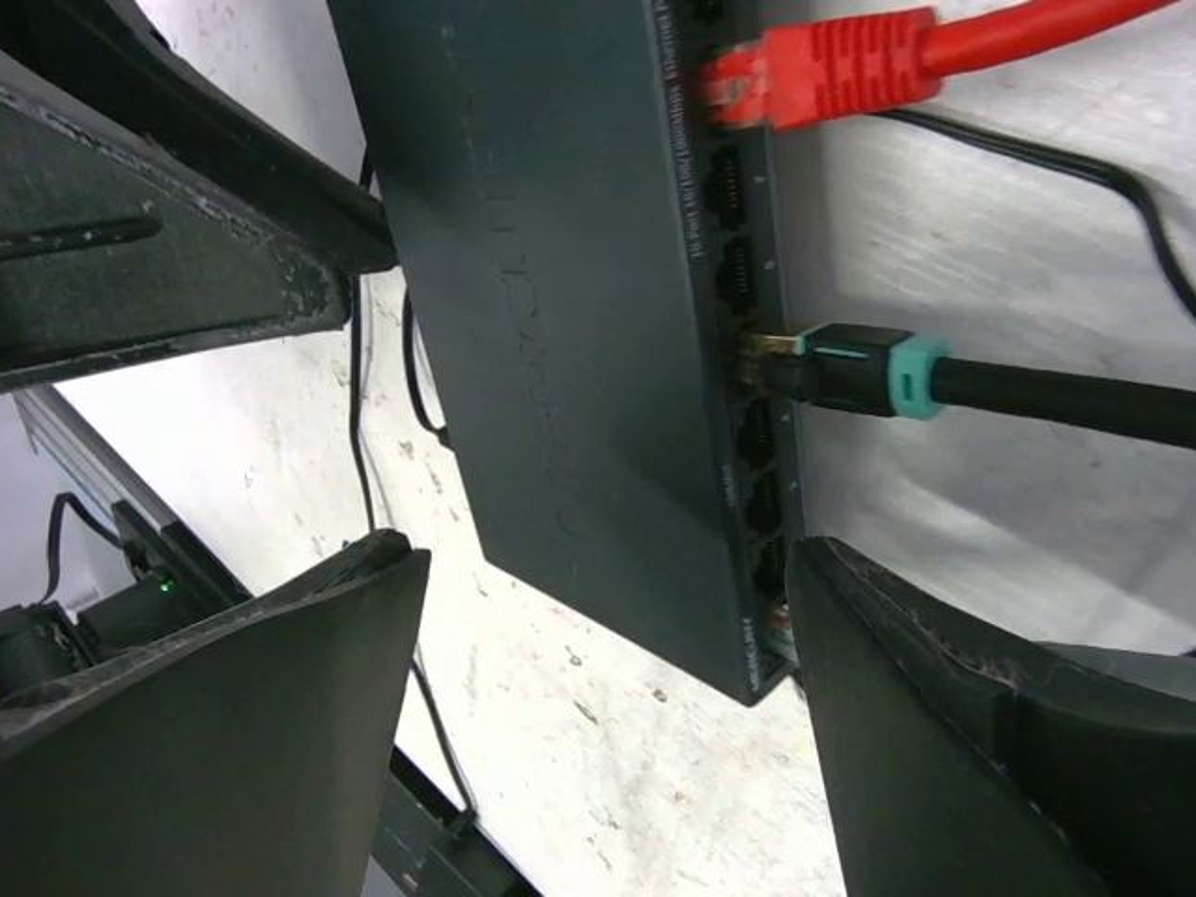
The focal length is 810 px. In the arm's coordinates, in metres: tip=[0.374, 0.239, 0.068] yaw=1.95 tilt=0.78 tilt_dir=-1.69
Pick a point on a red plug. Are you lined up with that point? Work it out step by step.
Red plug: at (804, 73)
Where the gripper would land if lowered straight down: (664, 502)
Error right in the image ≈ 0.015 m
Error up in the image ≈ 0.079 m
Image right, in the arm's axes = (cos(yaw), sin(yaw)) = (cos(1.95), sin(1.95)) = (-0.370, 0.929)
Image up, in the arm's axes = (-sin(yaw), cos(yaw)) = (-0.929, -0.370)
Move = error right · image right + error up · image up = 0.015 · (-0.370, 0.929) + 0.079 · (-0.929, -0.370) = (-0.079, -0.015) m
New position = tip + move = (0.374, 0.239) + (-0.079, -0.015) = (0.295, 0.224) m
Length of the move = √((-0.079)² + (-0.015)²) = 0.080 m
Lined up (within 0.02 m)? 0.080 ≥ 0.02, so no
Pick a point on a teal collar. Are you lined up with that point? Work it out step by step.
Teal collar: at (916, 378)
Where the gripper would land if lowered straight down: (664, 502)
Error right in the image ≈ 0.043 m
Error up in the image ≈ 0.040 m
Image right, in the arm's axes = (cos(yaw), sin(yaw)) = (cos(1.95), sin(1.95)) = (-0.370, 0.929)
Image up, in the arm's axes = (-sin(yaw), cos(yaw)) = (-0.929, -0.370)
Move = error right · image right + error up · image up = 0.043 · (-0.370, 0.929) + 0.040 · (-0.929, -0.370) = (-0.053, 0.025) m
New position = tip + move = (0.374, 0.239) + (-0.053, 0.025) = (0.321, 0.264) m
Length of the move = √((-0.053)² + 0.025²) = 0.059 m
Lined up (within 0.02 m)? 0.059 ≥ 0.02, so no
